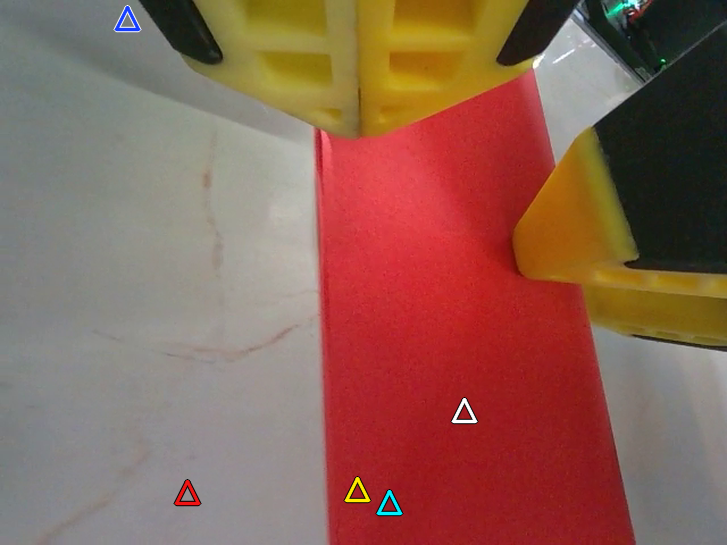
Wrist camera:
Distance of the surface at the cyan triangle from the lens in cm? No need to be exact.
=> 9
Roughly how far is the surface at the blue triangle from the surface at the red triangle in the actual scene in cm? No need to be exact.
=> 9
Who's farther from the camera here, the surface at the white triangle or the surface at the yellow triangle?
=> surface at the white triangle
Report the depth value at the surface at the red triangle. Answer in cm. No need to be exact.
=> 7
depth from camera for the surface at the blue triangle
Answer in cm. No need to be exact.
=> 9
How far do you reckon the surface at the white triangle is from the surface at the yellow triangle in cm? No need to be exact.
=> 4
